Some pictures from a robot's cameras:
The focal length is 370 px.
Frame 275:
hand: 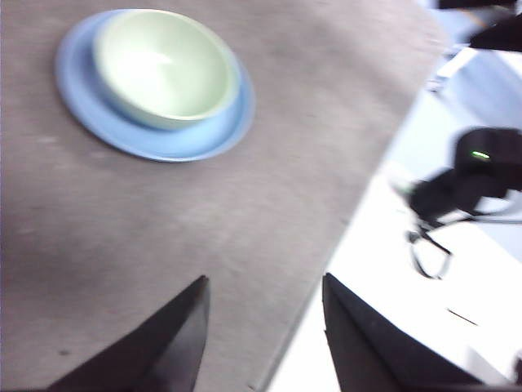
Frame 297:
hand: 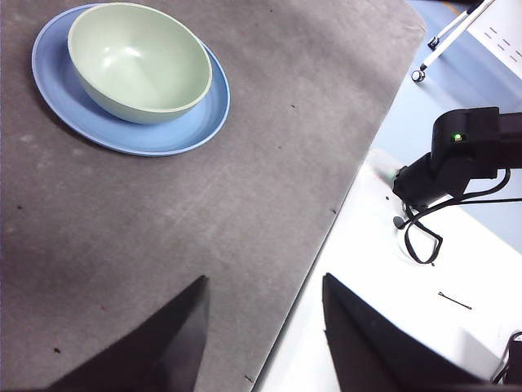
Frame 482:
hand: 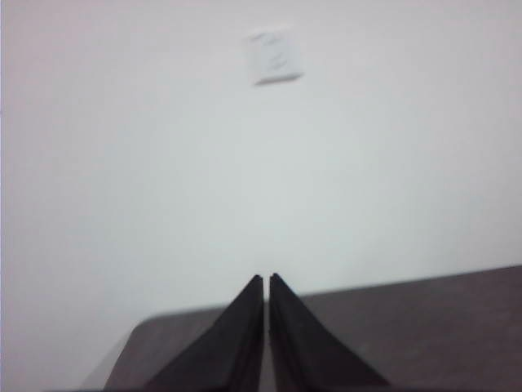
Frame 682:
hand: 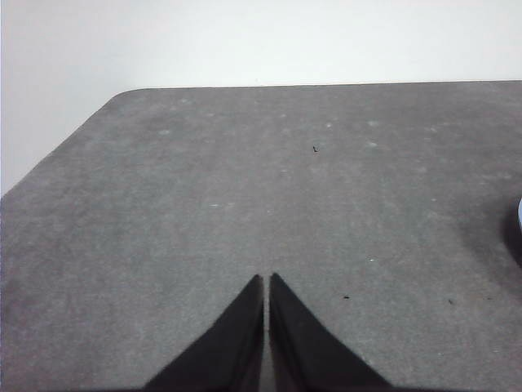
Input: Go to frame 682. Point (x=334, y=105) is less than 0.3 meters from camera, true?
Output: no
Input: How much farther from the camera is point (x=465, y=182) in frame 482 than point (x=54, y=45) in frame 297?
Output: 0.413 meters
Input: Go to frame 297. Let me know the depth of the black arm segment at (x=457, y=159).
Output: approx. 0.415 meters
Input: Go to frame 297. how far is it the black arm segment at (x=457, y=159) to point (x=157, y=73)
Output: approx. 0.357 meters
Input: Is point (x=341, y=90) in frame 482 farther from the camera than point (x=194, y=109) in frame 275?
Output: yes
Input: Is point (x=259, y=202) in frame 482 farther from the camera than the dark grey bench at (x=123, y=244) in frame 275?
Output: yes
